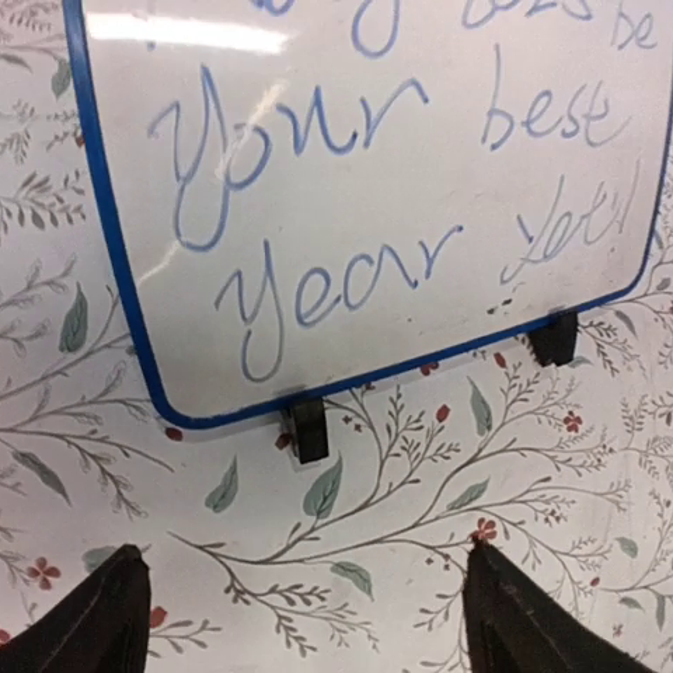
Pushing the blue strip from its left side in the image, would it travel toward the middle or the edge of the photo? the middle
Would someone who claims the blue strip lies left of the image centre be mistaken? no
